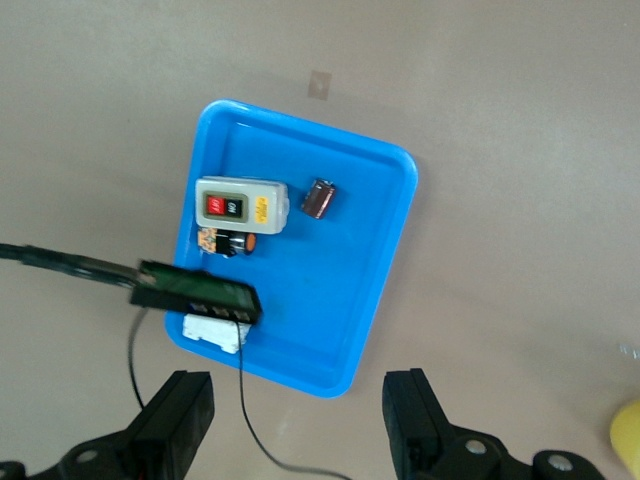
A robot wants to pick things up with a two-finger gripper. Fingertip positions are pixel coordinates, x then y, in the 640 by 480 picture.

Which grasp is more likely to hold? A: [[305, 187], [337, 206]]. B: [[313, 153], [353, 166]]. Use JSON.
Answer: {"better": "A", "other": "misses"}

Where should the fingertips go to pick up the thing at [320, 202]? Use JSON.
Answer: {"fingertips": [[303, 187], [339, 207]]}

